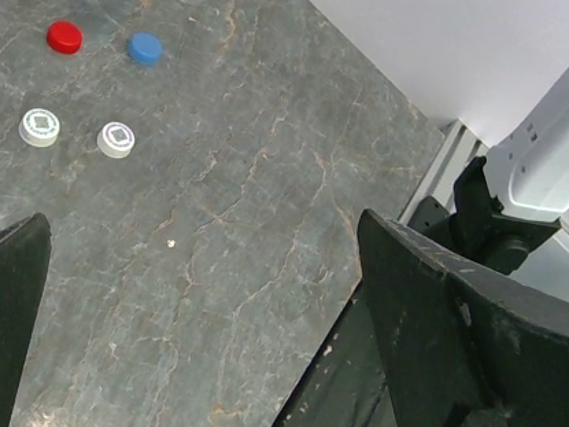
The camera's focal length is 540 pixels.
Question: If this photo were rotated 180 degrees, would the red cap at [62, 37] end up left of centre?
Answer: no

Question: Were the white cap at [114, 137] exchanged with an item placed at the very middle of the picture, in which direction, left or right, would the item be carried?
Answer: left

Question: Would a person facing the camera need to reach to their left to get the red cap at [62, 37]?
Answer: no

